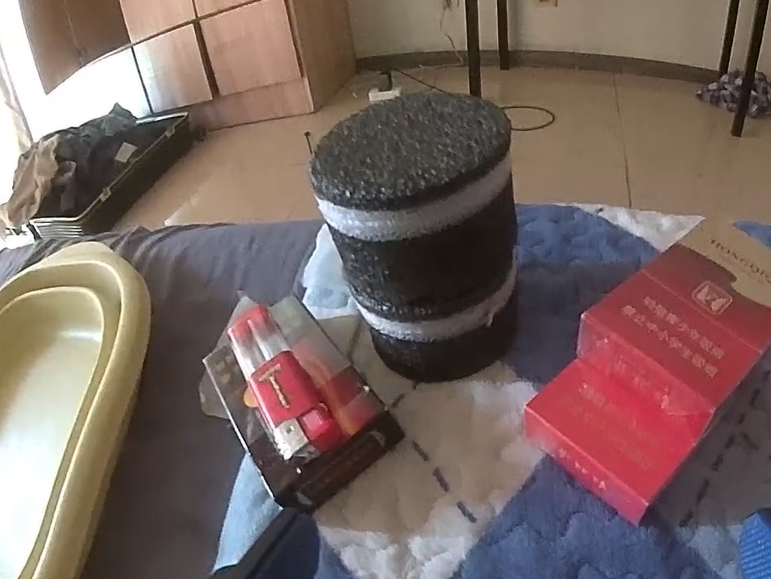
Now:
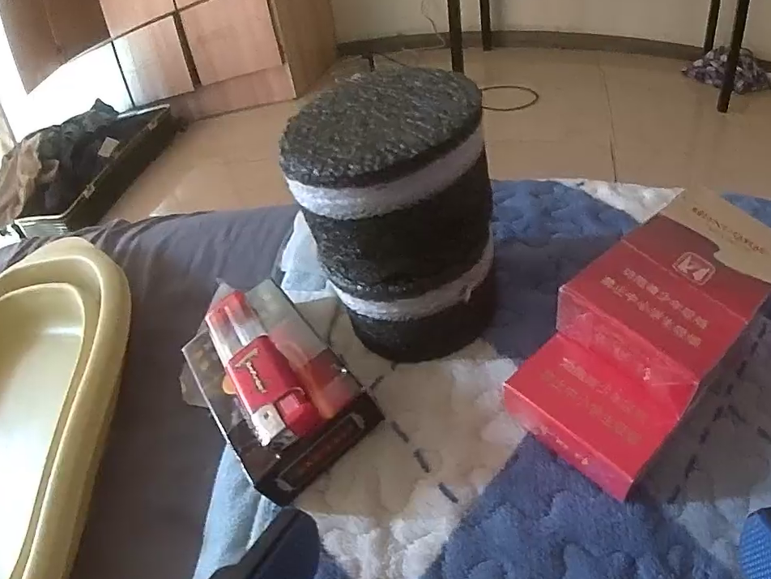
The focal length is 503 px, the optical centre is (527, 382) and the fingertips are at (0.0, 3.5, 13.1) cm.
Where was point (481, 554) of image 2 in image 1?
[497, 572]
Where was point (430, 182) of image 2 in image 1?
[459, 208]
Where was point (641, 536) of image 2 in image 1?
[654, 558]
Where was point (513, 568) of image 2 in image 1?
out of view
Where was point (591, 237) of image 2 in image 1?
[610, 264]
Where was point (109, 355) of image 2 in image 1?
[128, 361]
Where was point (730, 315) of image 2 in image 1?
[746, 345]
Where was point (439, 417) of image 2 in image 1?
[459, 437]
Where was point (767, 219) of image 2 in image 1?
out of view
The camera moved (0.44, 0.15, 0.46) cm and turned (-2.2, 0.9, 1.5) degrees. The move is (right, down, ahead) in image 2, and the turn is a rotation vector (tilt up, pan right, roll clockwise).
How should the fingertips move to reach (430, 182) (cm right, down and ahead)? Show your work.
In image 1: (459, 208)
Lens distortion: too large to triangulate
Depth by eye ≈ 13.7 cm
Right of the camera ≈ -2.8 cm
Down from the camera ≈ -5.9 cm
From the fingertips = (right, down, depth) - fingertips = (-2.8, -5.9, 13.7) - (0.0, 3.5, 13.1) = (-2.8, -9.4, 0.6) cm
Between the fingers? no
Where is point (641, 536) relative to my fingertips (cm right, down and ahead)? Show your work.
In image 1: (654, 558)
Lens distortion: small
Without the rotation = (654, 558) rotated by (2.2, -0.9, -1.5) degrees = (648, 533)
Shift in x = 648 - 641 = 7 px, too small to triangulate
Depth by eye ≈ 16.9 cm
Right of the camera ≈ 4.1 cm
Down from the camera ≈ 5.4 cm
From the fingertips = (right, down, depth) - fingertips = (4.1, 5.4, 16.9) - (0.0, 3.5, 13.1) = (4.1, 1.9, 3.8) cm
Between the fingers? no
